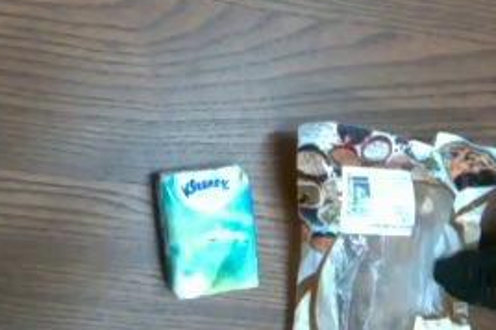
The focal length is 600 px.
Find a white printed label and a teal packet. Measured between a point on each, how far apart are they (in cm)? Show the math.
White printed label: at (380, 188), depth ≈ 38.4 cm
Teal packet: at (206, 197), depth ≈ 35.8 cm
Offset across the image ≈ 11.4 cm
Depth offset = 38.4 − 35.8 = 2.6 cm
Distance = √(offset across the image² + depth offset²) = √(11.4² + 2.6²) = 11.7 cm
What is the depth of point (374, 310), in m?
0.388
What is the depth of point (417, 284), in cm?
39.3
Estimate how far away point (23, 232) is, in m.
0.370
